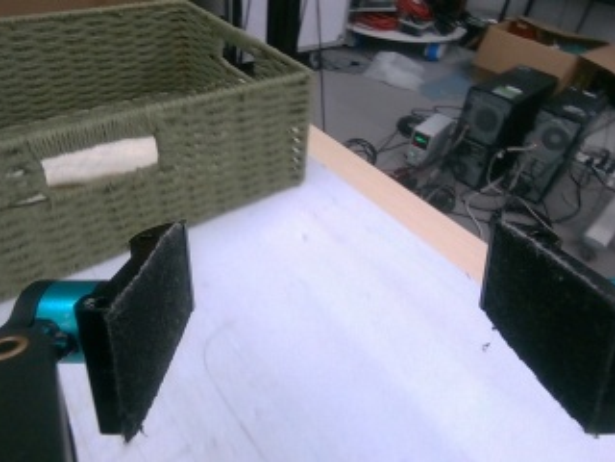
Input: From this vantage point, how far off is point <394, 428>, in millimetres? Leave out the unit.
Output: 268
Input: Depth comparison between point <145, 195> and point <118, 25>: which is farther?
Output: point <118, 25>
Input: Estimate the extra distance from the camera to point <469, 22> compared with point <350, 156>. Answer in millimetres. Leave out the unit.
Output: 2306
Input: nearer the camera? point <227, 149> or point <441, 370>
Output: point <441, 370>
Input: So how far is point <145, 195> from point <469, 22>, in millimetres? Leave out the unit.
Output: 3114
